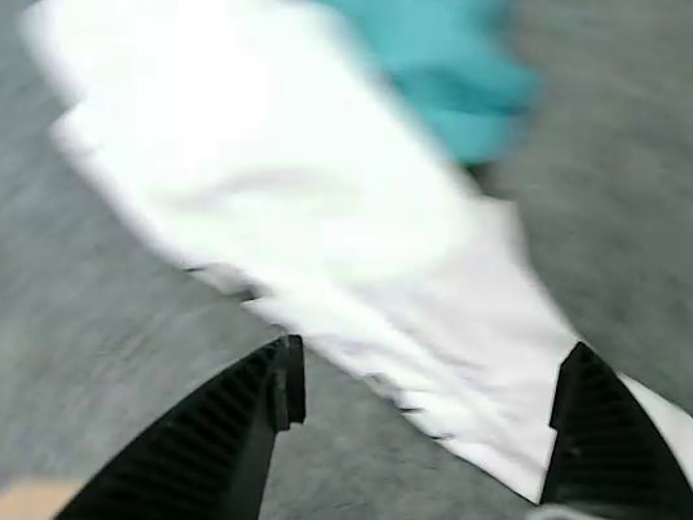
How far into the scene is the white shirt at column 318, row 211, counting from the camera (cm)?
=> 24.5cm
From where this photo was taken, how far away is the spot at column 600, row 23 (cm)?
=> 24.0cm
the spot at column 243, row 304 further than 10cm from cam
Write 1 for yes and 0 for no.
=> 1
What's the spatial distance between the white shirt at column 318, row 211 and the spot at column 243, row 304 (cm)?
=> 5.3cm
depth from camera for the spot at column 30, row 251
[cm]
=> 25.4cm
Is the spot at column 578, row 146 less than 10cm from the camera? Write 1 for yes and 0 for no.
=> 0
